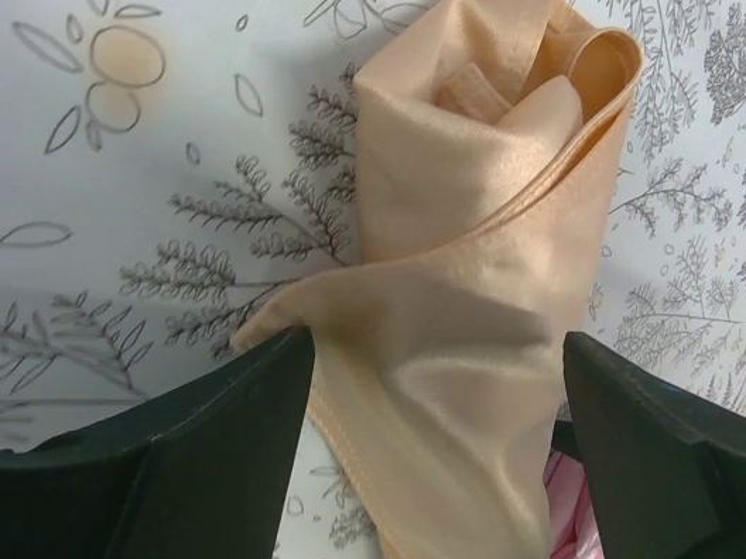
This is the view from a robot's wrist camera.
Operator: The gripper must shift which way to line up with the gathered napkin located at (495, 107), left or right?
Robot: right
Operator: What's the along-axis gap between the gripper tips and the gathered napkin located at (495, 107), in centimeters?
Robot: 4.2
